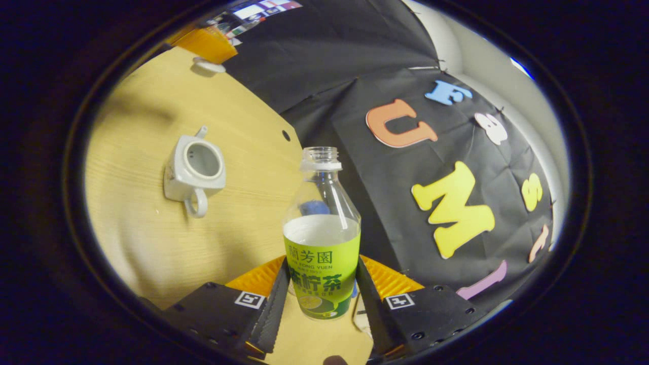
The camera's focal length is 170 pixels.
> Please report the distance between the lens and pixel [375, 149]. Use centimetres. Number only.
67.4
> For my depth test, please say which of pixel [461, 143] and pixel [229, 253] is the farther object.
pixel [461, 143]
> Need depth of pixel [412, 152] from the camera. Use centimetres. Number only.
62.4
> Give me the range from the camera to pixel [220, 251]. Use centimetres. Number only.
15.8
